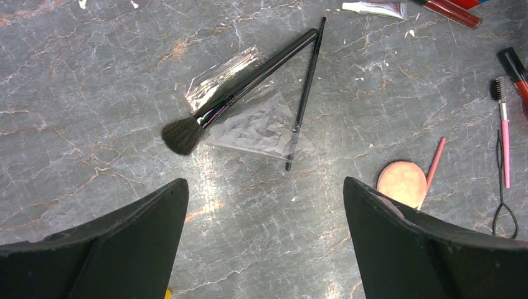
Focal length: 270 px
If the big black brush near (182, 133) started tipping sideways toward the dark red lip tube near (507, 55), which side of the big black brush near (182, 133), right or left as the camera sees it, would need a brace?
A: left B: right
B: right

Would pulling the dark red lip tube to the left bring it closer to the centre of the photo?
A: yes B: no
A: yes

If the picture were mirrored top-to-bottom, would the dark red lip tube then sit nearer the top edge than the big black brush near (182, 133)?
A: no B: yes
A: no

Which direction, right or left, must x grow across the image so that the thin brush near (497, 93) gets a larger x than the big black brush near (182, 133)?
A: left B: right
B: right

Which side edge of the image is the thin brush near (497, 93) not close to, right or left?
A: right B: left
B: left

